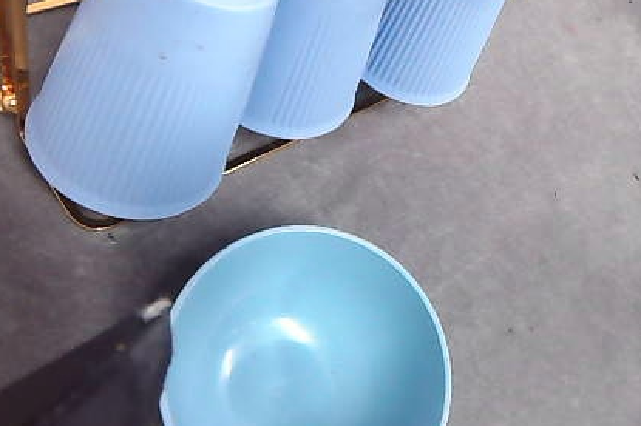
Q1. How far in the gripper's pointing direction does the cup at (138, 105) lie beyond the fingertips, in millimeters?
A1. 139 millimeters

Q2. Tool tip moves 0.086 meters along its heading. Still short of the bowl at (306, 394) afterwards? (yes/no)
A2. Yes

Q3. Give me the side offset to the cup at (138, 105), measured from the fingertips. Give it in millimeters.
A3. 101 millimeters left

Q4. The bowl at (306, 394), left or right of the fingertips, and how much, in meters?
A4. 0.052 meters left

